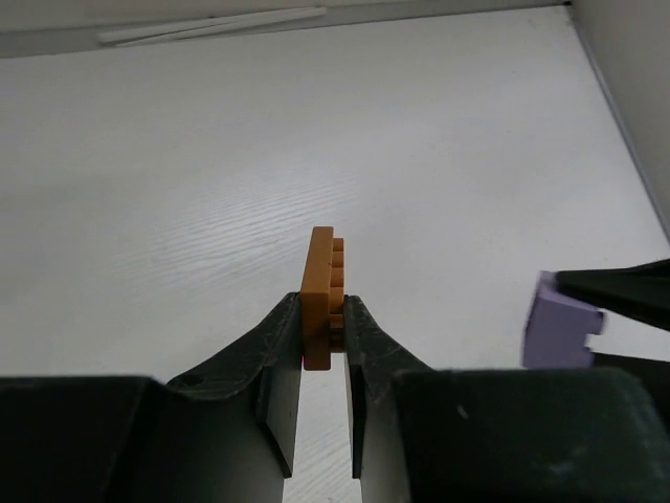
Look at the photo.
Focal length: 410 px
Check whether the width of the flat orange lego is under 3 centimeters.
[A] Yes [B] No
A
